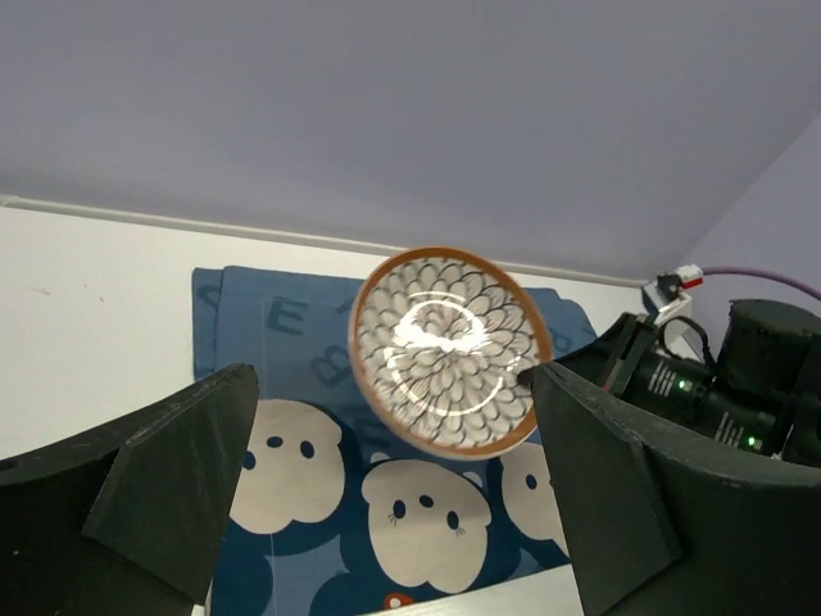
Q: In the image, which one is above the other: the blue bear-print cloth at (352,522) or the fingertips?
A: The fingertips
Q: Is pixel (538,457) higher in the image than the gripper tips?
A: No
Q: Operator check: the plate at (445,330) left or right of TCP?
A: Right
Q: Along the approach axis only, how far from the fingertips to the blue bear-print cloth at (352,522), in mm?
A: 60 millimeters
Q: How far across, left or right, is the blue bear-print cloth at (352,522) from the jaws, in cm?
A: Left 5.1 centimeters
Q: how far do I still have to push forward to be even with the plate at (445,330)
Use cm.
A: 21.1 centimeters
